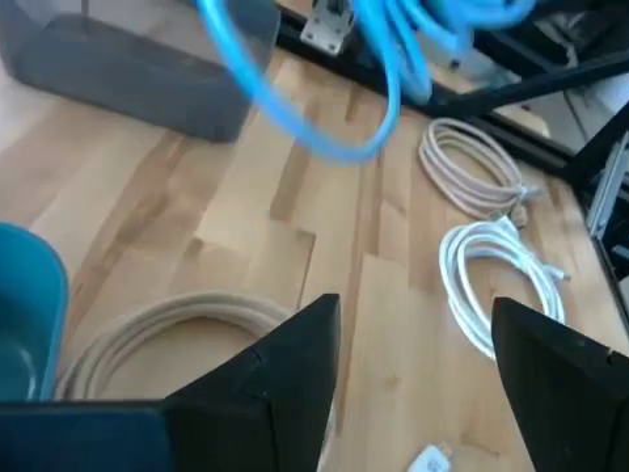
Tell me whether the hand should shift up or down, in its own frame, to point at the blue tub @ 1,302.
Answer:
down
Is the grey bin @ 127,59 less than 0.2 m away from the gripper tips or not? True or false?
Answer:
false
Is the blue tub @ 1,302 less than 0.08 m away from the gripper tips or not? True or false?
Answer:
false
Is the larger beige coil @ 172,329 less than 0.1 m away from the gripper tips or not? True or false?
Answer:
false
